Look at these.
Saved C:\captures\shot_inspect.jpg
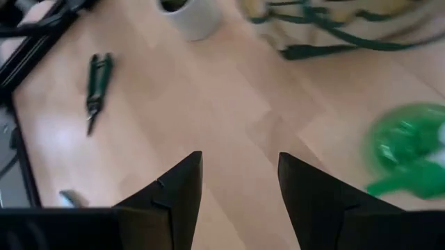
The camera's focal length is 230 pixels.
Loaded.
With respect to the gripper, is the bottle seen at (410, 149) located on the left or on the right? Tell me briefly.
Right!
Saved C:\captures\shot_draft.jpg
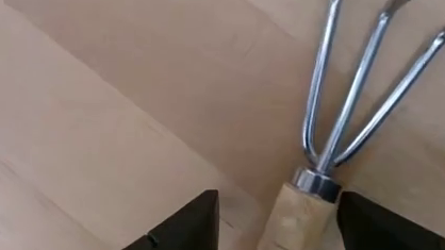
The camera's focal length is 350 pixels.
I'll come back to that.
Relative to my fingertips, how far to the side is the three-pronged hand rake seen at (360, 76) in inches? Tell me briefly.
Estimate: 0.8 inches right.
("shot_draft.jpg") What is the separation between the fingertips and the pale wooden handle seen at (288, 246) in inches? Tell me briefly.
The gap is 0.6 inches.
